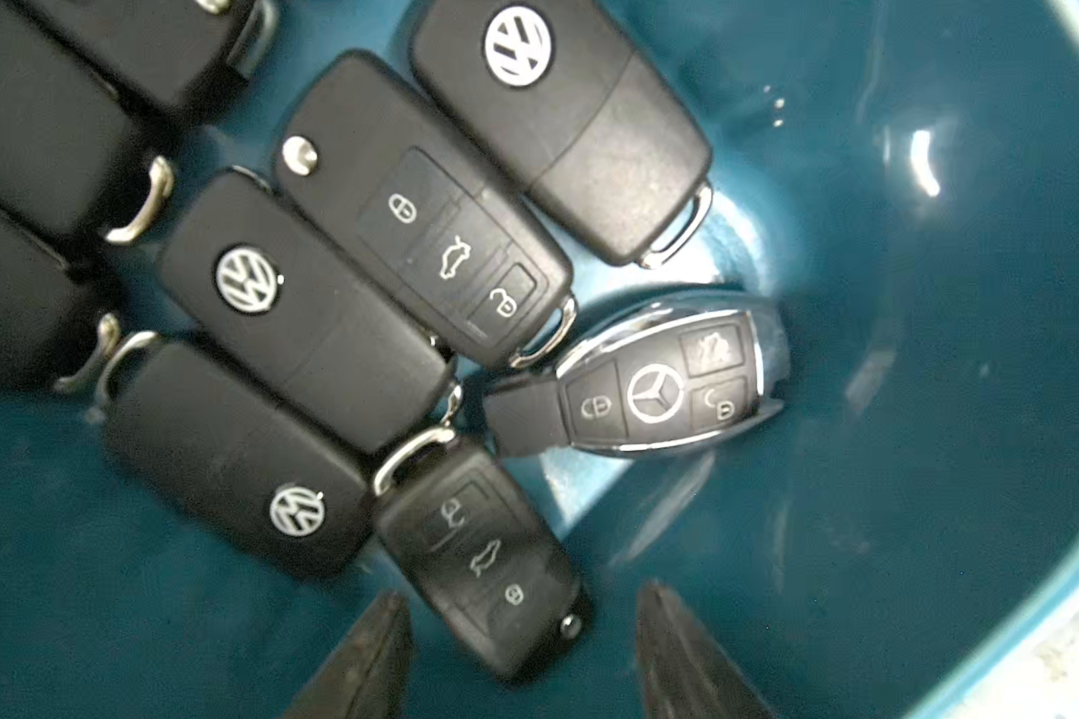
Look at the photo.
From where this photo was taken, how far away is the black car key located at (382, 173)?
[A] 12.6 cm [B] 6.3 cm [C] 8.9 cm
[C]
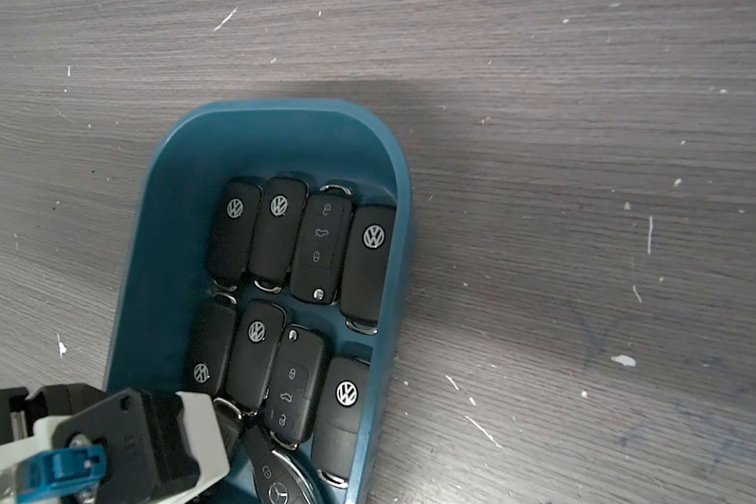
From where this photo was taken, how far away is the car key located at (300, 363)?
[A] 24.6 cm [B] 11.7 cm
[A]
